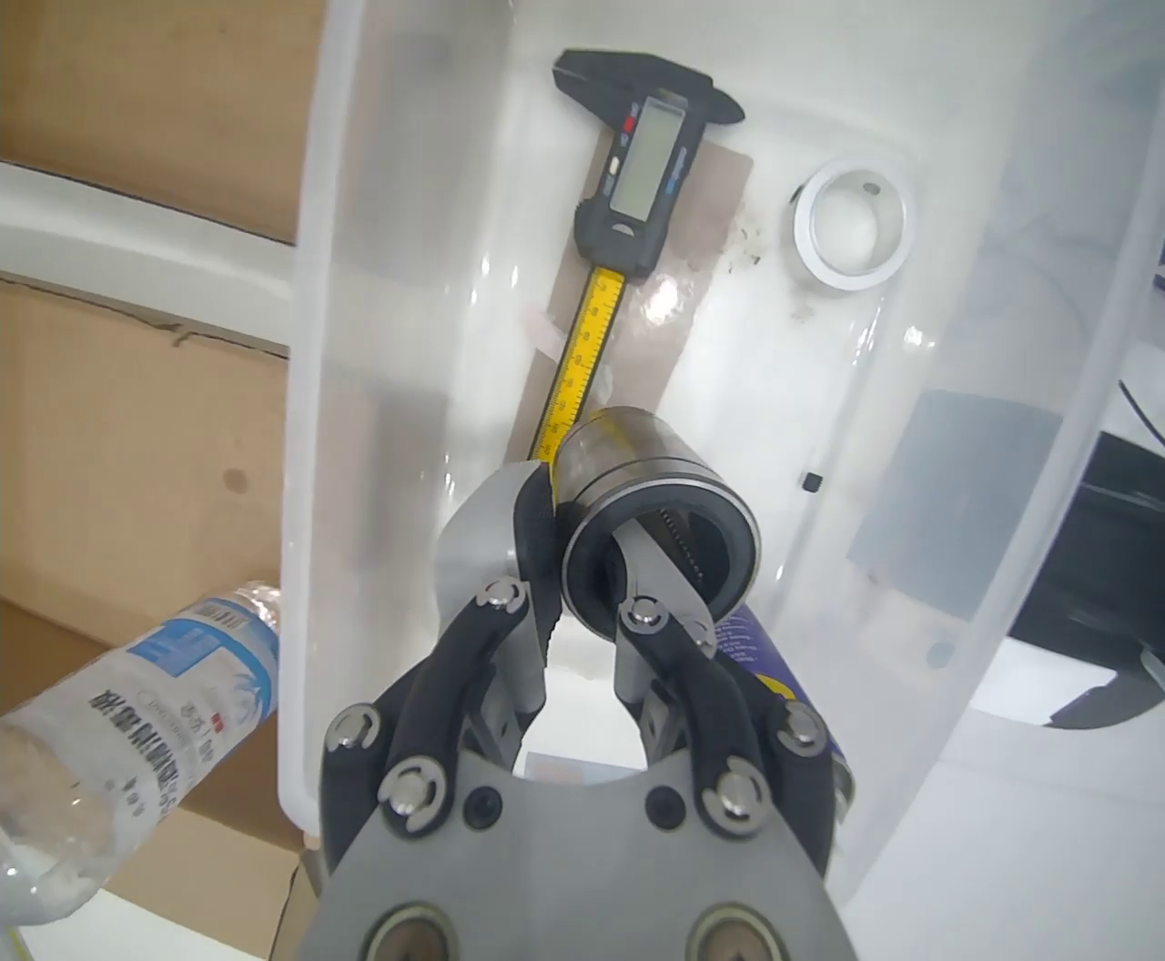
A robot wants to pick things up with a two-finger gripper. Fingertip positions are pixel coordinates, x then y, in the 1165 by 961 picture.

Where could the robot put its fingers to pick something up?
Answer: [[807, 145], [889, 307]]

